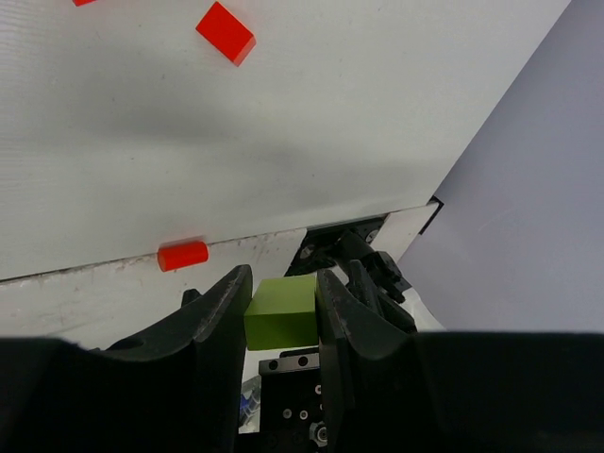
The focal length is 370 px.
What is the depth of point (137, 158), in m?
0.31
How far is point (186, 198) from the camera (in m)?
0.37
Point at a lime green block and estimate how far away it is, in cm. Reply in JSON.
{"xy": [281, 313], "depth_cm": 12.3}
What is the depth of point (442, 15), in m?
0.40
